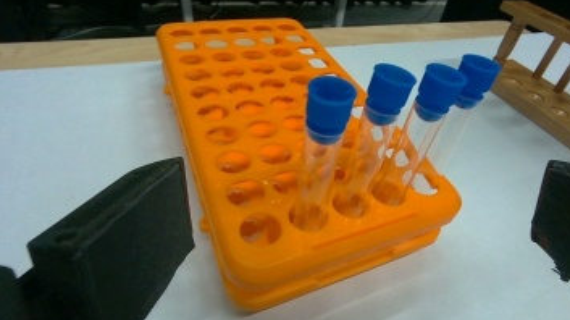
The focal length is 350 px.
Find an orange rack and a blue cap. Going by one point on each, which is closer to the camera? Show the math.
Orange rack: pixel (243, 65), depth ≈ 25.4 cm
Blue cap: pixel (331, 97), depth ≈ 11.8 cm
Comparison: 11.8 < 25.4
Closer to the camera: blue cap
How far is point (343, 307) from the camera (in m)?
0.181
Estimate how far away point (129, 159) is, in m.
0.236
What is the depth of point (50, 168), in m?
0.220
